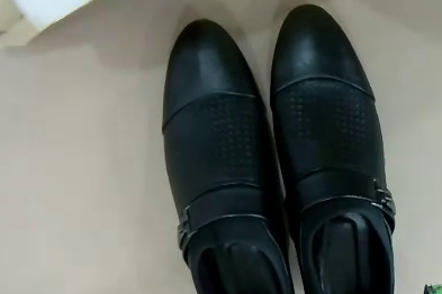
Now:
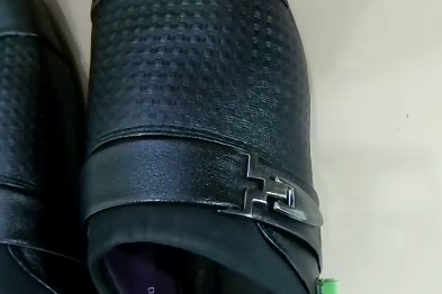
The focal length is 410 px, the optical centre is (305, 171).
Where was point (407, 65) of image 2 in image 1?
out of view
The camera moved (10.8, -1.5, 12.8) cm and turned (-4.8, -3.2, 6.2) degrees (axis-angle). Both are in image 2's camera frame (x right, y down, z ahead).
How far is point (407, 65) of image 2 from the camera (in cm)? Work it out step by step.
Match in image 1: out of view, so can't triangulate
Depth ≈ 18.7 cm
